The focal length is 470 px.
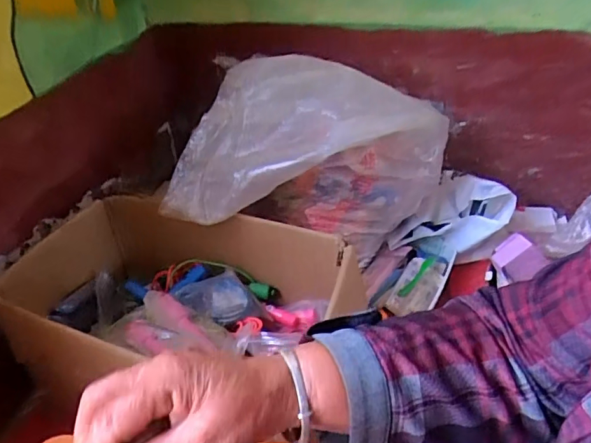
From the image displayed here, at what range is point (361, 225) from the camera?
99.2 cm

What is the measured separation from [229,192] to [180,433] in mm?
627

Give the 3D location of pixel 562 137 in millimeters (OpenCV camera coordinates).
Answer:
(650, -204, 1151)

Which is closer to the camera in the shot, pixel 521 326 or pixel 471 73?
pixel 521 326

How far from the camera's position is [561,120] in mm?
1133

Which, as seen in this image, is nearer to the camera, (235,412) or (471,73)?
(235,412)

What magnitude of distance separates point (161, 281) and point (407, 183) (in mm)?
532

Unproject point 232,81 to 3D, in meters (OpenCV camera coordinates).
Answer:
(-0.121, -0.269, 0.909)

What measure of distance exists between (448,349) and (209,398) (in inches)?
6.57

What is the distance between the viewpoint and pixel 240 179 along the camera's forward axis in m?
0.84

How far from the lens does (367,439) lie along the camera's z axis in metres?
0.31

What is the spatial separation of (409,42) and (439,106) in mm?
180

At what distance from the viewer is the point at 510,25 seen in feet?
3.40

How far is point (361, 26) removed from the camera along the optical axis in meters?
1.07

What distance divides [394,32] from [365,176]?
42.1cm

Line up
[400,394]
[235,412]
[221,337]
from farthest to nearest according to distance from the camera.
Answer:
[221,337] > [400,394] > [235,412]

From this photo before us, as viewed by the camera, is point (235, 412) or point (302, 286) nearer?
point (235, 412)

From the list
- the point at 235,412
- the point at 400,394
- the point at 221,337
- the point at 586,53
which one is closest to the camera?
the point at 235,412

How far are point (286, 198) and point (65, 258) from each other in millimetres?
465

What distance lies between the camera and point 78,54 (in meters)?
1.06

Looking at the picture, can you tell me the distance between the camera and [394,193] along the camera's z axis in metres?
0.93

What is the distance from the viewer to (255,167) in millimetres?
835

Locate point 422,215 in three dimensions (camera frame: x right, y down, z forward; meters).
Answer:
(0.298, -0.014, 1.110)
